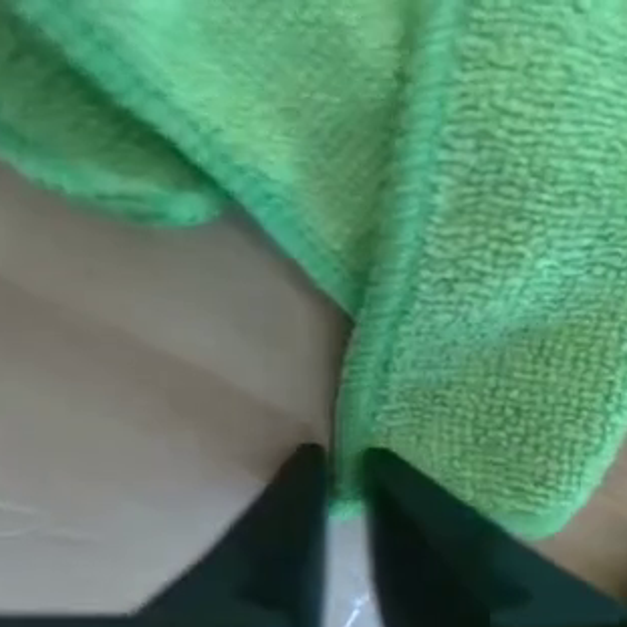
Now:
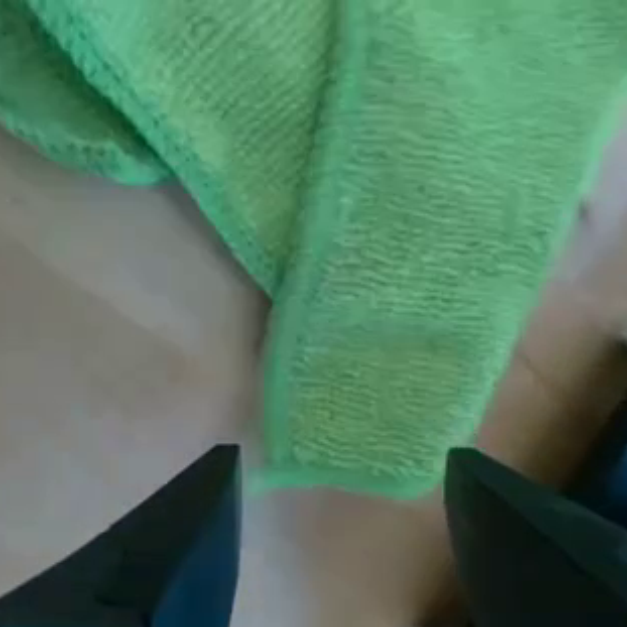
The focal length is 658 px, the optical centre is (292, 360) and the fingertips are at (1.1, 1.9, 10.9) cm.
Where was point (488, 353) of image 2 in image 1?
[623, 362]
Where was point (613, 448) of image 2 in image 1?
out of view
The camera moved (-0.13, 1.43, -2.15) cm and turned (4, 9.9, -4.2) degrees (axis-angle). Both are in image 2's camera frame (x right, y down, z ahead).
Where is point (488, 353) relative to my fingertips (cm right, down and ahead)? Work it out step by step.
Match in image 1: (623, 362)
Lens distortion: small
With the camera's turn undone = (623, 362) rotated by (-4, -9.9, 4.2) degrees = (489, 425)
Shift in y = 425 - 353 = 72 px
Pixels from centre = 425 - 360 = 65 px
Depth = (focal length * move down - pixels from centre * move ahead) / shift = (658 * 1.43 - 65 * (-2.15)) / 72 = (940.94 - (-139.75)) / 72 = 1080.69 / 72 = 15.0 cm
Right of the camera = (x - centre x) * depth / focal length = (488 - 292) * 15.0 / 658 = 4.5 cm
Down from the camera = (y - centre y) * depth / focal length = (353 - 360) * 15.0 / 658 = -0.2 cm
From the fingertips = (right, down, depth) - fingertips = (4.5, -0.2, 15.0) - (1.1, 1.9, 10.9) = (3.4, -2.1, 4.1) cm
Between the fingers? no
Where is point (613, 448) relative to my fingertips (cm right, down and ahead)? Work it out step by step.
Match in image 1: out of view, so can't triangulate
Depth by eye ~ 16.8 cm
Right of the camera = (x - centre x) * depth / focal length = (613 - 292) * 16.8 / 658 = 8.2 cm
Down from the camera = (y - centre y) * depth / focal length = (448 - 360) * 16.8 / 658 = 2.2 cm
From the fingertips = (right, down, depth) - fingertips = (8.2, 2.2, 16.8) - (1.1, 1.9, 10.9) = (7.1, 0.3, 5.9) cm
Between the fingers? no
